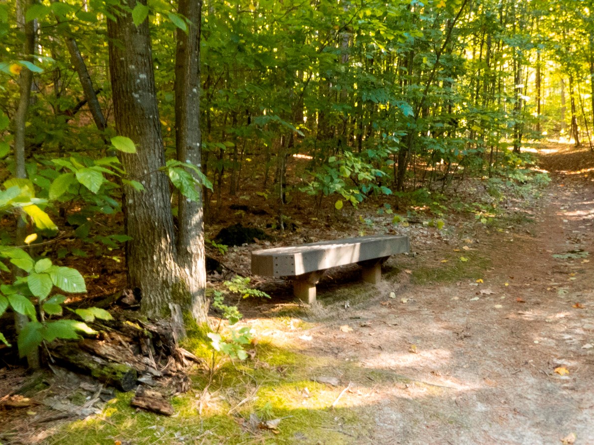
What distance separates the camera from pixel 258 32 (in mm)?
6340

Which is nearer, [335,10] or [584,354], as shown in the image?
[584,354]

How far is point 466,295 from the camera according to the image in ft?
19.2

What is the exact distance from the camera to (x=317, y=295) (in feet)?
18.8

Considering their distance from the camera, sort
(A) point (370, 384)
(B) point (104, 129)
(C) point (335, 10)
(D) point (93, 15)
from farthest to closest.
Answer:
(C) point (335, 10) > (B) point (104, 129) > (A) point (370, 384) > (D) point (93, 15)

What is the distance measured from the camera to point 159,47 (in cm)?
598

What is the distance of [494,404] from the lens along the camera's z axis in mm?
3405

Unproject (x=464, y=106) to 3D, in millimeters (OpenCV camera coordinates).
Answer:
(3466, -2408, 9428)

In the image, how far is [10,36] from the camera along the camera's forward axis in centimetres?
316

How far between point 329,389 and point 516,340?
6.95 feet

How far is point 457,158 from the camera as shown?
1046cm

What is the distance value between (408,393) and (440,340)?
3.79 feet

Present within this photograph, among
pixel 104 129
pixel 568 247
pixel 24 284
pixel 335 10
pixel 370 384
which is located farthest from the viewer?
pixel 568 247

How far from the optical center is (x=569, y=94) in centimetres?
2501

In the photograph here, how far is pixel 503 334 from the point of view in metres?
4.61

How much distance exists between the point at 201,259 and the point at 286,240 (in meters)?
3.30

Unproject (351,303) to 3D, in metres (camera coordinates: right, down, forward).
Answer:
(0.67, 1.00, 5.58)

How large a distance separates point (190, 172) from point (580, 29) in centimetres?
1678

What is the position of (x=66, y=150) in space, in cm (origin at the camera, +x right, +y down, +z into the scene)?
(-209, -65, 417)

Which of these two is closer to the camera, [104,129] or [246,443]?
[246,443]

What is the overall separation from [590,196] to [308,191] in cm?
985

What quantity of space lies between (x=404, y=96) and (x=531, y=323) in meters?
4.56

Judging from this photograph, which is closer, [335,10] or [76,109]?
[76,109]
